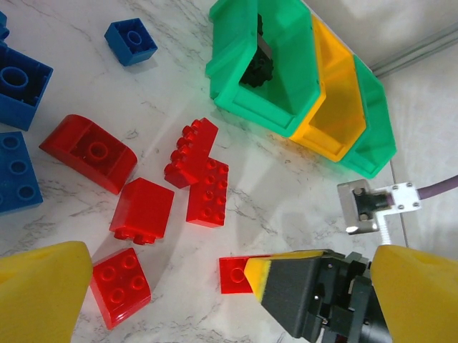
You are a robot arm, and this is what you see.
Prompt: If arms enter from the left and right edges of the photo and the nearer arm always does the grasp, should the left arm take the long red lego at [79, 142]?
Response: yes

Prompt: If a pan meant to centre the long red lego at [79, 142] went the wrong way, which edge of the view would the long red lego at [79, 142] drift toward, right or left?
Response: left

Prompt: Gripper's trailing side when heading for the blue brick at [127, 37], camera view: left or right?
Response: right

